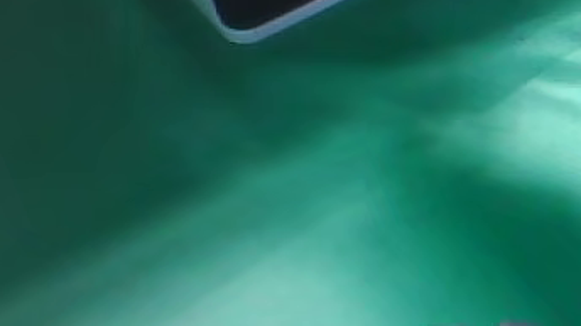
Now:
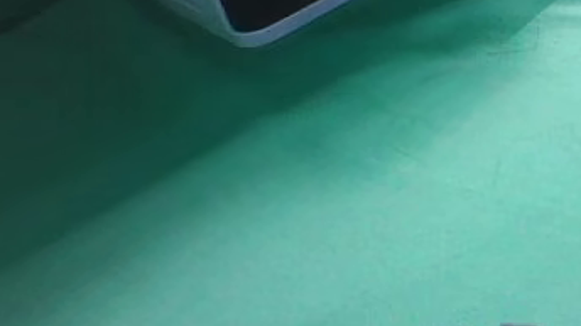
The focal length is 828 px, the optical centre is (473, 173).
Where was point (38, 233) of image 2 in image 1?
[15, 246]
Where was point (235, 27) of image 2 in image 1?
[225, 23]
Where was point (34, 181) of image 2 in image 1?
[9, 174]
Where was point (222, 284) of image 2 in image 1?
out of view
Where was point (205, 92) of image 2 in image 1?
[184, 95]
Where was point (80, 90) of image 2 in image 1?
[53, 54]
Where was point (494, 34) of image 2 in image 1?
[475, 99]
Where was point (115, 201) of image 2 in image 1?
[92, 224]
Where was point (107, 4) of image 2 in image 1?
out of view
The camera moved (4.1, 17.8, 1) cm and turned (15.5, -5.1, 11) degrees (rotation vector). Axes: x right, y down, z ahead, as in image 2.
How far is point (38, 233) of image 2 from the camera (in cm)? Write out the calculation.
Same point in image 1: (15, 246)
Lens distortion: small
Corrected for the turn = (15, 246) rotated by (-15.5, 5.1, -11) degrees = (121, 558)
Shift in y = 558 − 233 = 325 px
Pixels from centre = 558 − 173 = 385 px
Depth = (focal length × move down − pixels from centre × move ahead) / shift = (828 × 17.8 − 385 × 1) / 325 = (14738.4 − 385) / 325 = 14353.4 / 325 = 44.2 cm
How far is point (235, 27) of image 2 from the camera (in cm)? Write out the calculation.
Same point in image 1: (225, 23)
Lens distortion: small
Corrected for the turn = (225, 23) rotated by (-15.5, 5.1, -11) degrees = (302, 290)
Shift in y = 290 − 27 = 263 px
Pixels from centre = 290 − 173 = 117 px
Depth = (focal length × move down − pixels from centre × move ahead) / shift = (828 × 17.8 − 117 × 1) / 263 = (14738.4 − 117) / 263 = 14621.4 / 263 = 55.6 cm
